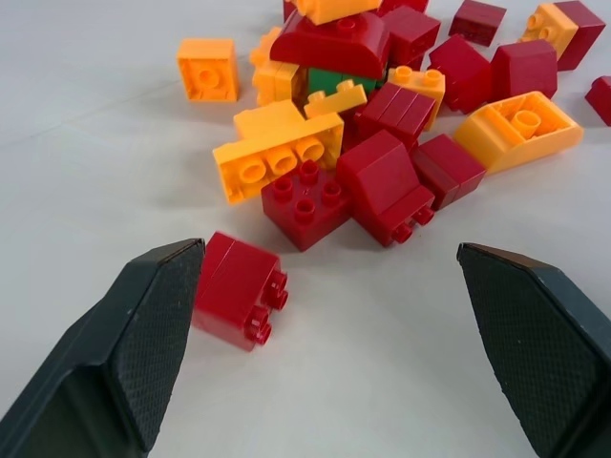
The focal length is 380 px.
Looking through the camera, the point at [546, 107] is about 19.8 cm away.
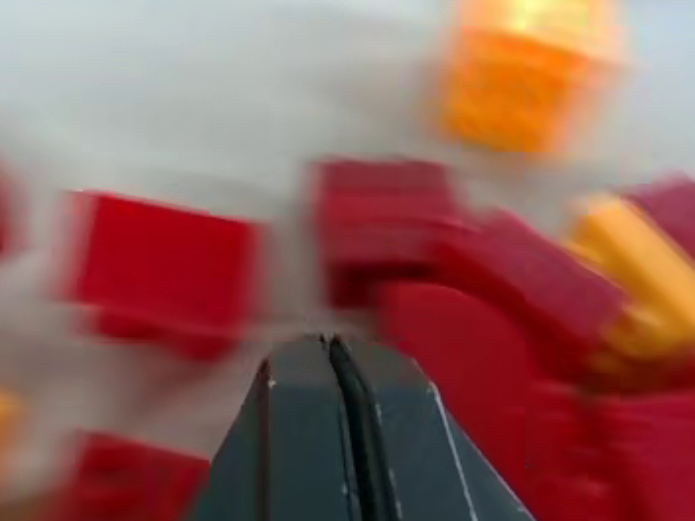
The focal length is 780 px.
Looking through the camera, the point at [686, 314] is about 13.7 cm away.
